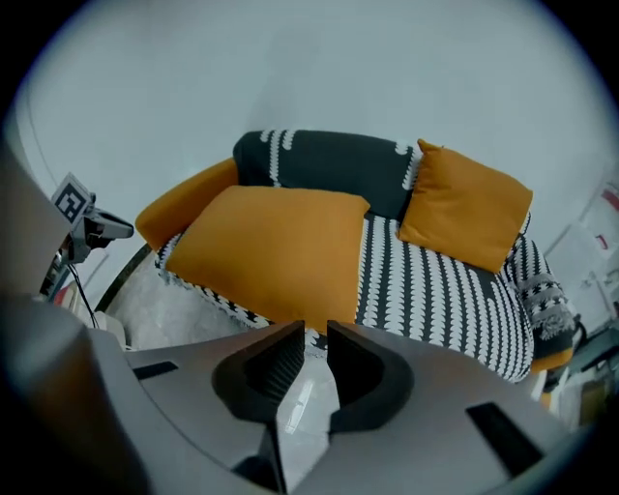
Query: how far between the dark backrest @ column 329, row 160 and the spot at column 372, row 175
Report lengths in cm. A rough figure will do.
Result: 18 centimeters
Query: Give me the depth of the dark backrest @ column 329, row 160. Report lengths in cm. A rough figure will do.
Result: 52 centimeters
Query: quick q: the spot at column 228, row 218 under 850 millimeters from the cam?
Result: yes
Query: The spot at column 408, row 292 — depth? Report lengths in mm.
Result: 328 millimeters
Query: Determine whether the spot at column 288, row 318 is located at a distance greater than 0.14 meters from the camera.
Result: yes
